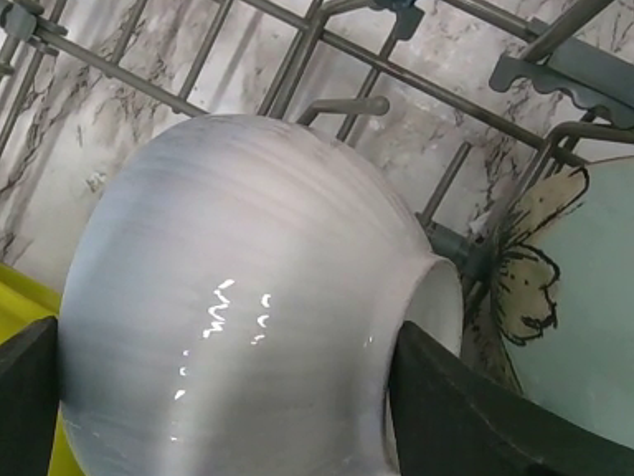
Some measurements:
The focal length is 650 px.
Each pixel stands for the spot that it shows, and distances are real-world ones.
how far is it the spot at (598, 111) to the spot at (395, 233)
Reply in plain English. From the spot at (598, 111) to the spot at (395, 233) it is 3.0 inches.
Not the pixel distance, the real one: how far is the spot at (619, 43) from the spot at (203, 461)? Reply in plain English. Going straight from the spot at (619, 43) to the spot at (203, 461) covers 8.6 inches.
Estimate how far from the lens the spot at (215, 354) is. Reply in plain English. The z-distance from the camera to the spot at (215, 354) is 4.9 inches.
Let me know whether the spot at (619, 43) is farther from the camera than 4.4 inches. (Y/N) Y
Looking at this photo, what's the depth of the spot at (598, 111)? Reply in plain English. The spot at (598, 111) lies at roughly 7.2 inches from the camera.
